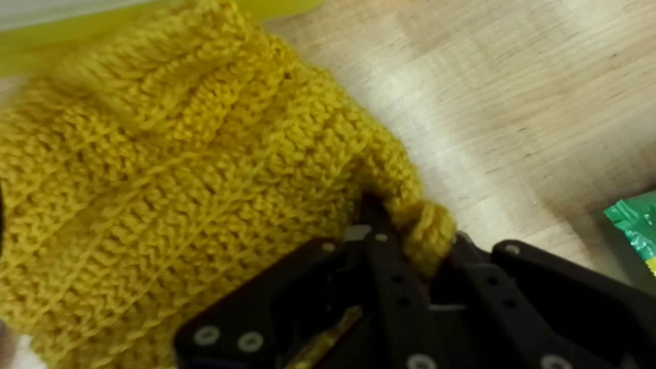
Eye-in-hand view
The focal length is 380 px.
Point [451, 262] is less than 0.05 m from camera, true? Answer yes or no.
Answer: no
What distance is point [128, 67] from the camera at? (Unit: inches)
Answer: It's 5.3 in away.
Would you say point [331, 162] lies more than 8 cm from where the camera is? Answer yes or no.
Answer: yes
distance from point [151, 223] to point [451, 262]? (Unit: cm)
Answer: I'd say 10.4 cm.
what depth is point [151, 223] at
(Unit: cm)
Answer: About 13.6 cm.
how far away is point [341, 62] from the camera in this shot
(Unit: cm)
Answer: Depth: 18.8 cm.
